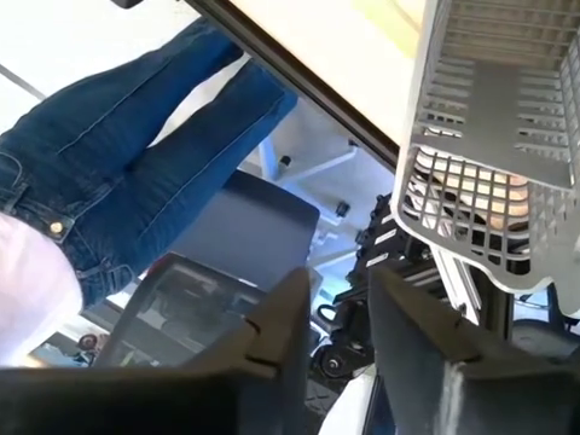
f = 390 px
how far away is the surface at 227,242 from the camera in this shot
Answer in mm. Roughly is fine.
1173
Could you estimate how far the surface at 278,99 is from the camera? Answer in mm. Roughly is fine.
1101
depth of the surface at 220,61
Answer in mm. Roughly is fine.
1062
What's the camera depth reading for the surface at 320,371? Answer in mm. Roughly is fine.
524
